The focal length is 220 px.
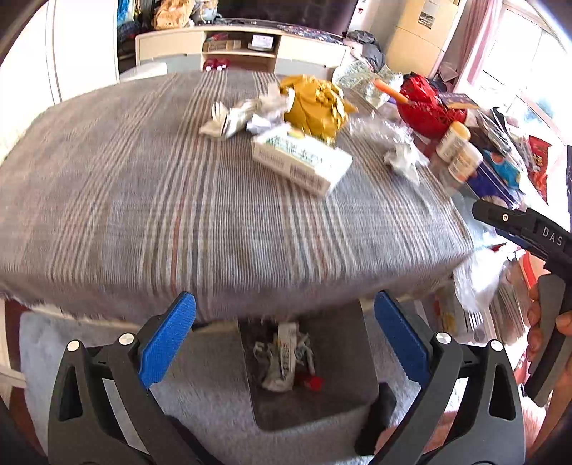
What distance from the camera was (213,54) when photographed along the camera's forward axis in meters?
1.13

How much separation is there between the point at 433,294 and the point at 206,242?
78.0 centimetres

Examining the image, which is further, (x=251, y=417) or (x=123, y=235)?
(x=251, y=417)

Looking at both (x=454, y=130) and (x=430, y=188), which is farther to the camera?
(x=454, y=130)

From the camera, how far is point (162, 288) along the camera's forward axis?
14.6 cm

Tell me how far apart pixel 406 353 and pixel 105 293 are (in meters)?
0.21

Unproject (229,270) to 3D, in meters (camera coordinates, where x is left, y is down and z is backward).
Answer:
(0.044, 0.030, -0.163)

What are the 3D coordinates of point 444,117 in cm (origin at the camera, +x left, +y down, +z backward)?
(-36.7, -26.2, -36.4)

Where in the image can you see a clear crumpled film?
(400, 150)

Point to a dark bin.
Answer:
(340,393)

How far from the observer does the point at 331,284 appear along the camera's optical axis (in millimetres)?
189

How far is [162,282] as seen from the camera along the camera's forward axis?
146 millimetres

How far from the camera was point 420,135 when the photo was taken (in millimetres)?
463

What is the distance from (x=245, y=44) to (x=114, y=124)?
59.26 inches

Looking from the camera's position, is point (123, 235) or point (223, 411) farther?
point (223, 411)

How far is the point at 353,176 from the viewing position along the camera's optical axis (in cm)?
26.4

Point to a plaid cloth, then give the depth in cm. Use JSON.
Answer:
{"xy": [178, 214], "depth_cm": 18.0}

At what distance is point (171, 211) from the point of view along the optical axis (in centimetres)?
17.9

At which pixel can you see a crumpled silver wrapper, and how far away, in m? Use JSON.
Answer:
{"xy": [232, 116], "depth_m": 0.232}

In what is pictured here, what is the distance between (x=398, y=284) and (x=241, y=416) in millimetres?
444

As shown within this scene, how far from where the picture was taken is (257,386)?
0.38m
